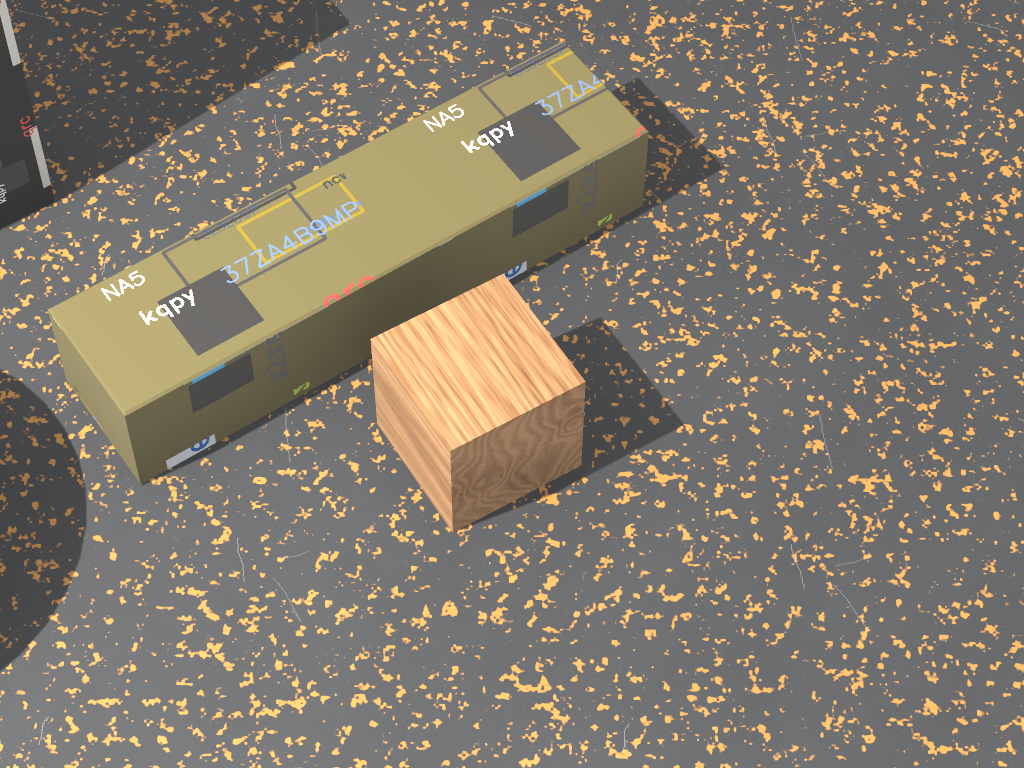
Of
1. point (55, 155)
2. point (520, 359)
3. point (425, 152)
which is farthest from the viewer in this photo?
point (55, 155)

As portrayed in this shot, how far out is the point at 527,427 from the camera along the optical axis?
0.690 meters

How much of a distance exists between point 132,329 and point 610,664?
17.1cm

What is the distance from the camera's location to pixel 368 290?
28.32 inches

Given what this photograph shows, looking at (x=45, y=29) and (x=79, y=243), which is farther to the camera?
(x=45, y=29)

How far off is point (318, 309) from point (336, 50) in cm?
14.2

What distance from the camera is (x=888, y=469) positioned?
0.726 metres

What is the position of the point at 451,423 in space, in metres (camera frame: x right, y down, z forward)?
(-0.017, 0.011, 0.680)

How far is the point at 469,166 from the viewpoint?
741 millimetres

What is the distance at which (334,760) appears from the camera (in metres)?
0.671

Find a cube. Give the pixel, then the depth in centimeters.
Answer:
(478, 401), 68.5 centimeters

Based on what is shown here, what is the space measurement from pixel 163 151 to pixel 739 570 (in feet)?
0.795

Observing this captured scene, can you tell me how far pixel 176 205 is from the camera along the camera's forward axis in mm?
782

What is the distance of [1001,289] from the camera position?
764 millimetres

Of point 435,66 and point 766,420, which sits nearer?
point 766,420

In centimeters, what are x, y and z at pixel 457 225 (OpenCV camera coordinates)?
(-1.7, -4.8, 72.8)

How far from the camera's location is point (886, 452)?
729mm

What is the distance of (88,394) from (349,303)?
0.084 m
